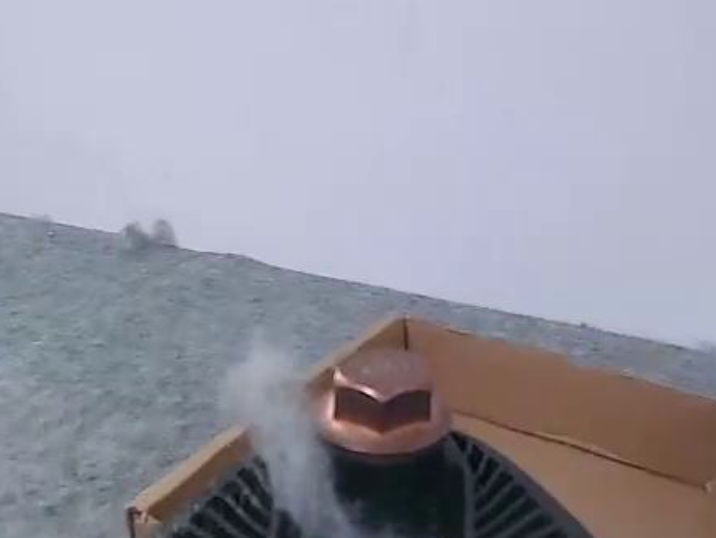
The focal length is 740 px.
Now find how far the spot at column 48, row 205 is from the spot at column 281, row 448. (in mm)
I'd say 491 mm.
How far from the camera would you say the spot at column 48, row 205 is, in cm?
It's roughly 54.7 cm from the lens.
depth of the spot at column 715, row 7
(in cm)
The spot at column 715, row 7 sits about 32.5 cm away.
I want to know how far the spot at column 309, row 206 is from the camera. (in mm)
I'd estimate 454 mm.
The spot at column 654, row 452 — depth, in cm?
I'd estimate 27.1 cm.
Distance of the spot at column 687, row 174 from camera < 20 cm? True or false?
false
